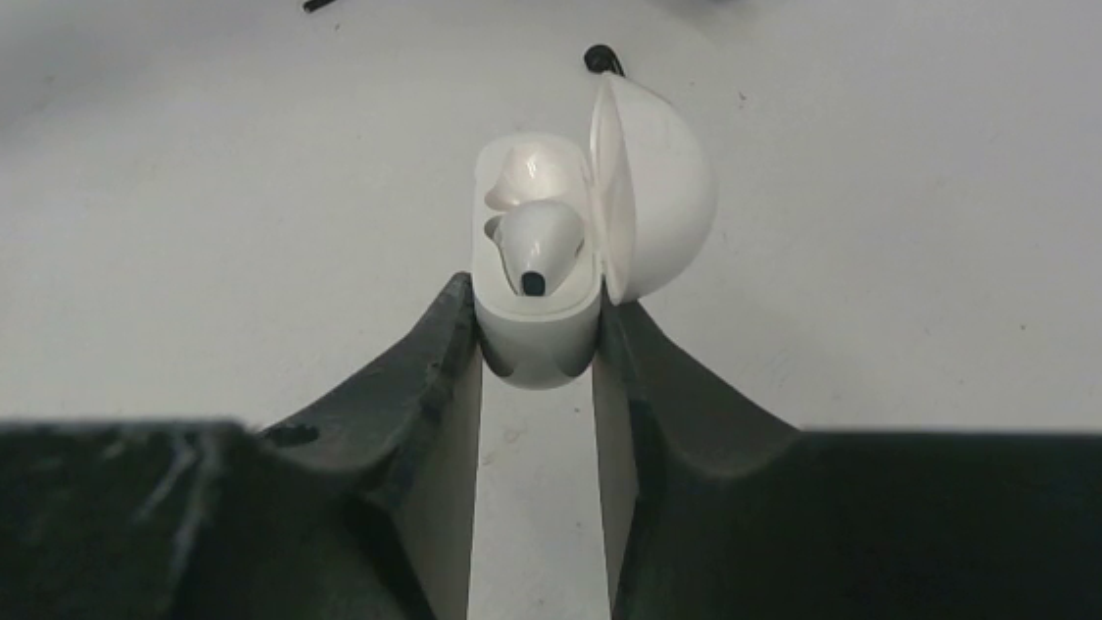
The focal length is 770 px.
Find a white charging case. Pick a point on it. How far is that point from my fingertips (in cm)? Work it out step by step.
Where the fingertips would meet: at (540, 292), depth ≈ 14.9 cm
White charging case: at (644, 191), depth ≈ 11.1 cm
Ahead = object depth − fingertip depth = 11.1 − 14.9 = -3.8 cm
Right of the fingertips ≈ 1.5 cm
Down from the fingertips ≈ -1.9 cm
Straight-line distance = √(ahead² + right² + down²) = √((-3.8)² + 1.5² + (-1.9)²) = 4.5 cm
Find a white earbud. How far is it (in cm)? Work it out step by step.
Location: (538, 236)
Edge pixels: (502, 262), (582, 231)
Apparent span = √((582 − 502)² + (262 − 231)²) = 86 px
Actual span ≈ 1.3 cm
Distance from the camera = focal length × actual span / apparent span = 770 × 1.3 / 86 = 11.6 cm
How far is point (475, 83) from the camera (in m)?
0.419
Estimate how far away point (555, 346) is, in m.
0.117
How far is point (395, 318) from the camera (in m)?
0.337
